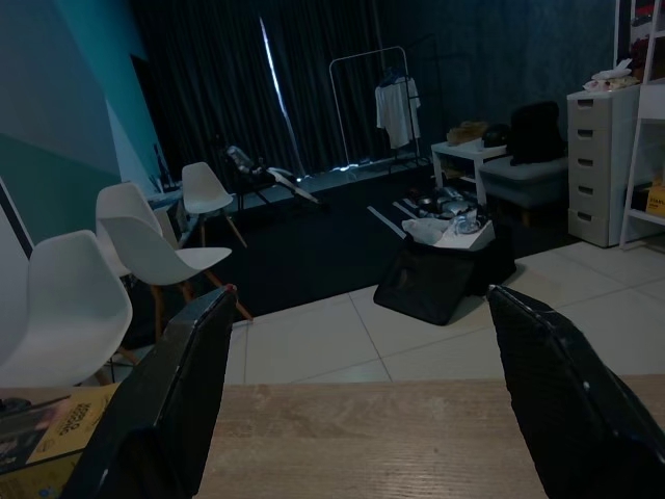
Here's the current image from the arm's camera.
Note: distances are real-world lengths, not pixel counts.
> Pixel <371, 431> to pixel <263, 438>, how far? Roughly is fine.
10cm.
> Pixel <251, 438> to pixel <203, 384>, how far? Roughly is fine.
33cm.
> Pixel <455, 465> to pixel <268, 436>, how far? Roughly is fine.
16cm.
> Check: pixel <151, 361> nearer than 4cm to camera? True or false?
False.
